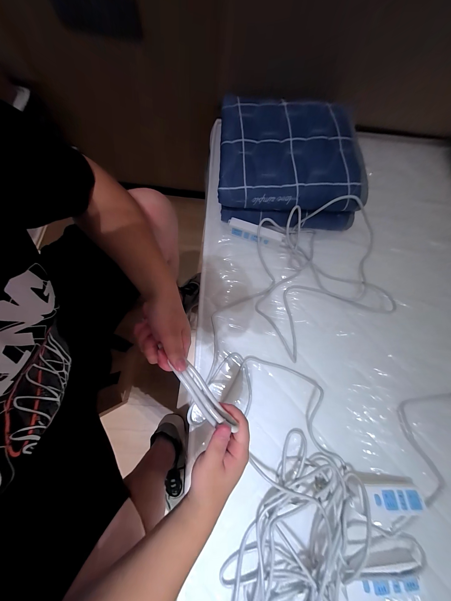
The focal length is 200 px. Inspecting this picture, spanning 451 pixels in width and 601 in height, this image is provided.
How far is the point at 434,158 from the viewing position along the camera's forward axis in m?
0.734

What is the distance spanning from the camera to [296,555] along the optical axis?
42.3 cm

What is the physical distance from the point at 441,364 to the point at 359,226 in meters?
0.466

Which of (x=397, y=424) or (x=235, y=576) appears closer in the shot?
(x=235, y=576)

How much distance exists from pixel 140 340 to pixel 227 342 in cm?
30.9

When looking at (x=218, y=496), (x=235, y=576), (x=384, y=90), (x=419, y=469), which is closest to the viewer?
(x=218, y=496)

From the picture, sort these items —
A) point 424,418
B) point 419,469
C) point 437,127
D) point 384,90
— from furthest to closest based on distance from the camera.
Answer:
point 437,127 → point 384,90 → point 424,418 → point 419,469

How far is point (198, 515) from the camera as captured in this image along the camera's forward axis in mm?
237

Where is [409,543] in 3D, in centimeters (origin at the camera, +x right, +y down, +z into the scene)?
(41.8, 55.3, 44.7)

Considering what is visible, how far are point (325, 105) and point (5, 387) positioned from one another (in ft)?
3.078

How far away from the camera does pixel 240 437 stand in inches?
10.49

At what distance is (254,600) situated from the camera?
1.300 feet

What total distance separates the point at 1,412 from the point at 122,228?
9.74 inches

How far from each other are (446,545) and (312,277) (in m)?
0.706

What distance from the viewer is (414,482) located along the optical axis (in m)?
0.474

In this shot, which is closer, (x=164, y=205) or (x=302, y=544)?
(x=164, y=205)

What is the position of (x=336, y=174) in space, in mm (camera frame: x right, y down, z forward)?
(308, -351, 545)

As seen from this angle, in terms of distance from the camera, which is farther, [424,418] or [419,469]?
[424,418]

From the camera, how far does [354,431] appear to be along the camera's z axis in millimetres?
505

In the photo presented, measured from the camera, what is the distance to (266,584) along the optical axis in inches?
16.05

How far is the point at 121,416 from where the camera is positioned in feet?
2.964

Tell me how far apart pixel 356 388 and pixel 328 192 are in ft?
1.786

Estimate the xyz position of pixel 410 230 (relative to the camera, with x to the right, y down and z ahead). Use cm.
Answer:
(62.1, -23.6, 66.0)
